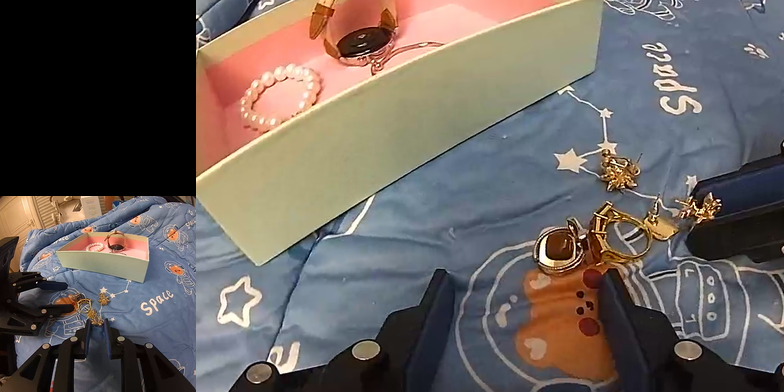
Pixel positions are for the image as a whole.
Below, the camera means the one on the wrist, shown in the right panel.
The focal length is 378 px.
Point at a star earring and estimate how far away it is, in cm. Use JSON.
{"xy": [620, 170], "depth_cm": 15.4}
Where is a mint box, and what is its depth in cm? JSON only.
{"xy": [402, 104], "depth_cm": 13.0}
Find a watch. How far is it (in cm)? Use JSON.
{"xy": [359, 29], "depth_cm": 23.5}
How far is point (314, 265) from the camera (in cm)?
12.4
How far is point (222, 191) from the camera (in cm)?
9.3
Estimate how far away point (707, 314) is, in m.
0.111
